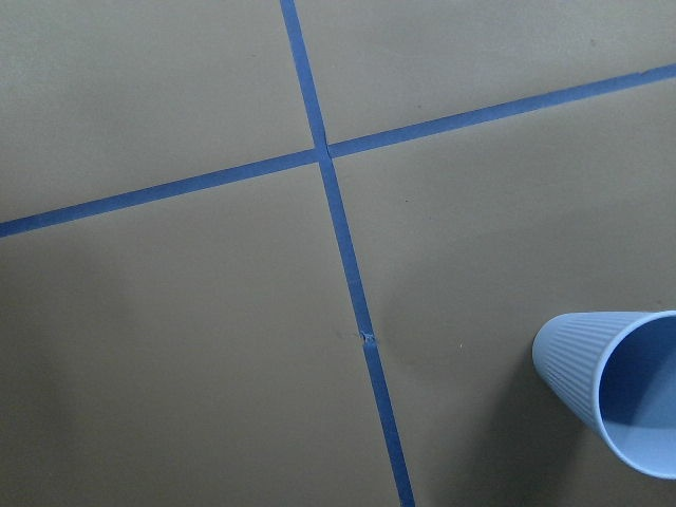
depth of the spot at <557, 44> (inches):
13.9
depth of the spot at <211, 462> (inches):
13.8
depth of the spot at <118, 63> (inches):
13.9
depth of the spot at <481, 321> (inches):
13.8
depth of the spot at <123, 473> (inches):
13.8
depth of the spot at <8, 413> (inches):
13.8
